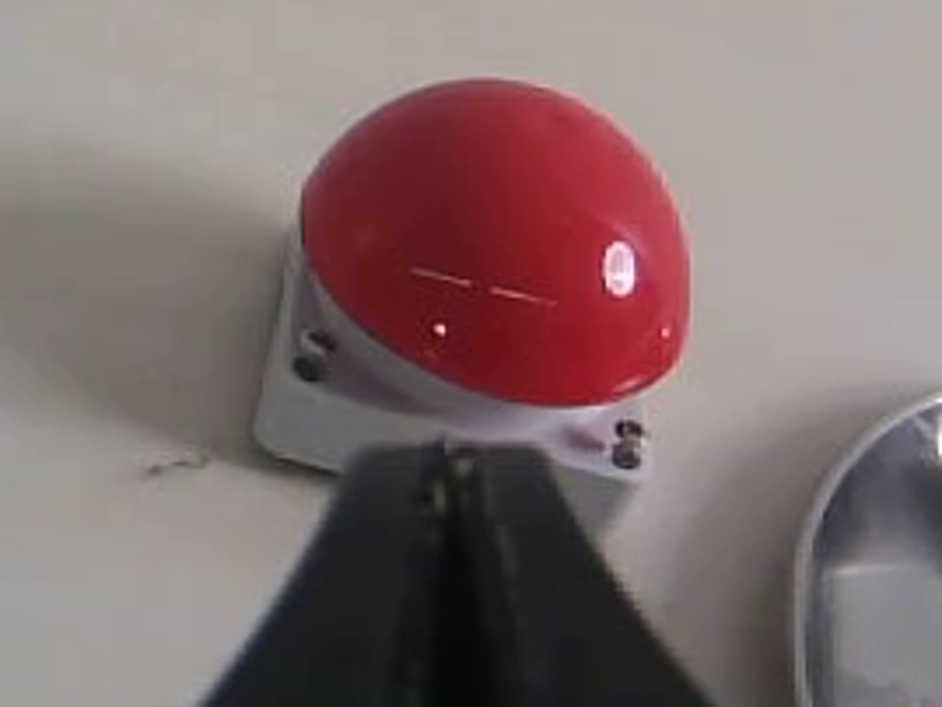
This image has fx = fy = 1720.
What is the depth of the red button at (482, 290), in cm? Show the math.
Actual span ≈ 8.7 cm
Edge pixels: (292, 248), (688, 337)
Span in the image = √((688 - 292)² + (337 - 248)²) = 406 px
Distance from the camera = focal length × actual span / span in the image = 1720 × 8.7 / 406 = 36.9 cm
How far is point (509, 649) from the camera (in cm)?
8.8
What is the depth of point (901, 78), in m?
0.61
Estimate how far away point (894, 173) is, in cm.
55.8
